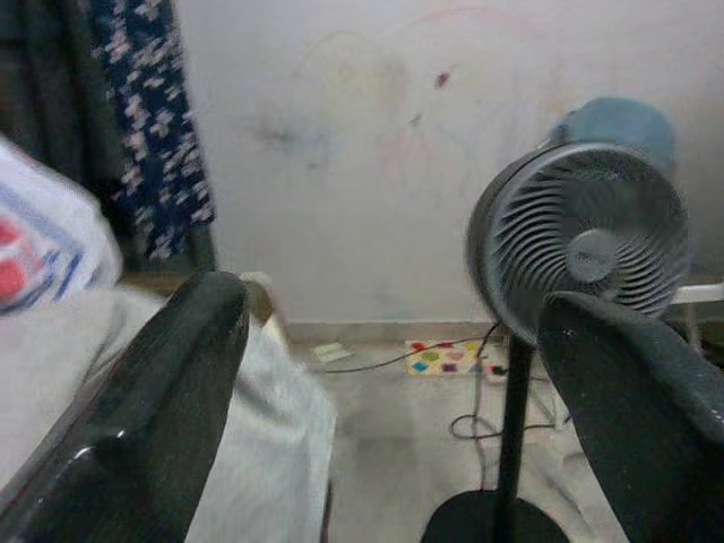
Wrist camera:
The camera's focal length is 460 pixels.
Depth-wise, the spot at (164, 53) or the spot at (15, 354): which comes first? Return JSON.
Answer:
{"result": "spot at (15, 354)"}
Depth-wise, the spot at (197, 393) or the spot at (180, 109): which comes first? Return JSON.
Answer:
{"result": "spot at (197, 393)"}
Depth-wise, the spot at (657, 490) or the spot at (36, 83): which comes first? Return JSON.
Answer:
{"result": "spot at (657, 490)"}
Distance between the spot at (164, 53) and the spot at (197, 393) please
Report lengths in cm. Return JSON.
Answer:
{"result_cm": 122.9}
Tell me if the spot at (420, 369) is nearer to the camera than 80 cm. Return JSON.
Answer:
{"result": false}
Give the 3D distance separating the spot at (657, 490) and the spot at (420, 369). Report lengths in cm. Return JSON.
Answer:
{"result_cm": 144.7}
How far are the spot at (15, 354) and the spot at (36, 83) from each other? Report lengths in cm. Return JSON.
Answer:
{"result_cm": 79.7}
